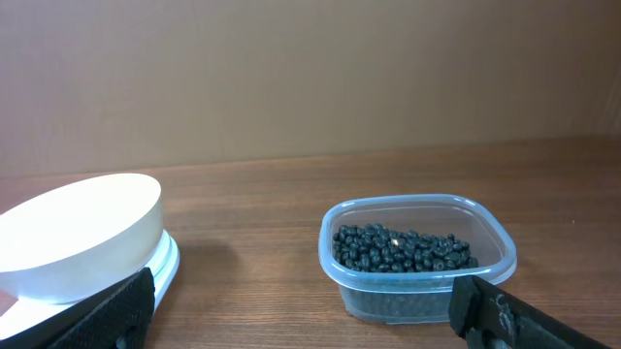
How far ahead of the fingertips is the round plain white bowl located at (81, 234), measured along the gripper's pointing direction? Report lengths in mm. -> approximately 233 millimeters
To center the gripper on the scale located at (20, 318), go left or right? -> left
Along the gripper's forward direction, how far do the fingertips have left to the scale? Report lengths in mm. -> approximately 147 millimeters
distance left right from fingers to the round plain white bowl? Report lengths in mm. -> 270 millimeters to the left
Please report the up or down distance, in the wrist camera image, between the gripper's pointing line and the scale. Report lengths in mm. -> 187 millimeters down
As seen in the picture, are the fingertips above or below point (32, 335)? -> above
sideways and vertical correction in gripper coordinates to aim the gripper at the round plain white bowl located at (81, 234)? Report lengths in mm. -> 270 millimeters to the left / 147 millimeters down
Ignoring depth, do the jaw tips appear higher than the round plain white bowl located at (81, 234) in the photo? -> no
